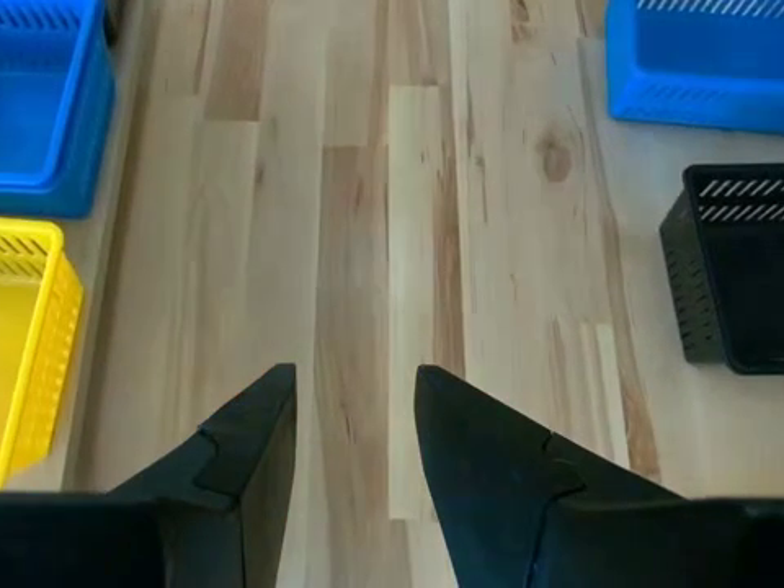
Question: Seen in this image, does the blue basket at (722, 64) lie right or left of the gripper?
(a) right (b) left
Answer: a

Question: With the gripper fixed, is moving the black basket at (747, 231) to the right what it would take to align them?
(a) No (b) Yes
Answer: a

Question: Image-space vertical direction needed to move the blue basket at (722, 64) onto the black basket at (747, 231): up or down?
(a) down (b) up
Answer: a

